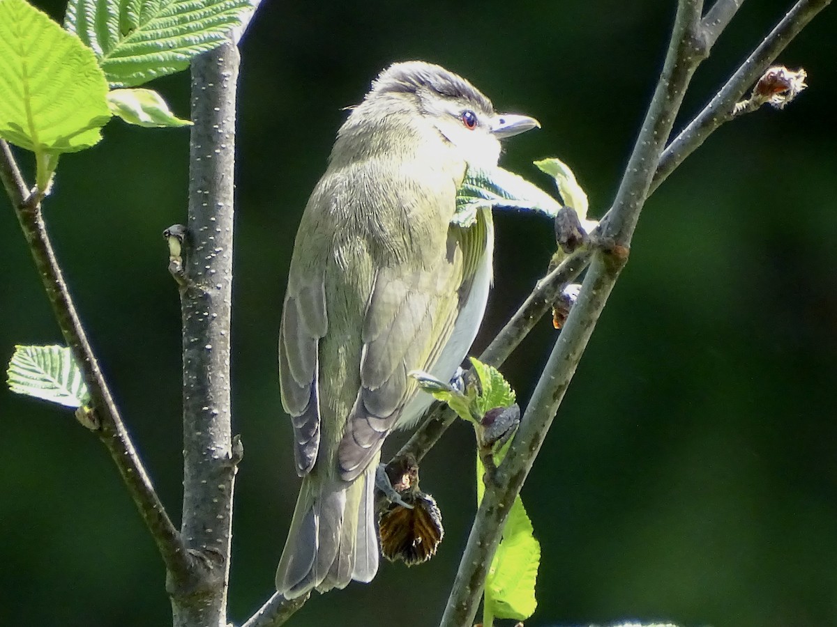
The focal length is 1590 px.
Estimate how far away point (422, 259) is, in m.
0.358
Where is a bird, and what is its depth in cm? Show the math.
Position in the image: (380, 304)
Opposite edges: (305, 592), (439, 65)
Size in pixels = √((439 − 305)² + (592 − 65)²) = 544 px
Actual size ≈ 12.1 cm
Depth = focal length × actual size / size in pixels = 1590 × 12.1 / 544 = 35.4 cm
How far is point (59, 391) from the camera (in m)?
0.238
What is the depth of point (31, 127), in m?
0.209
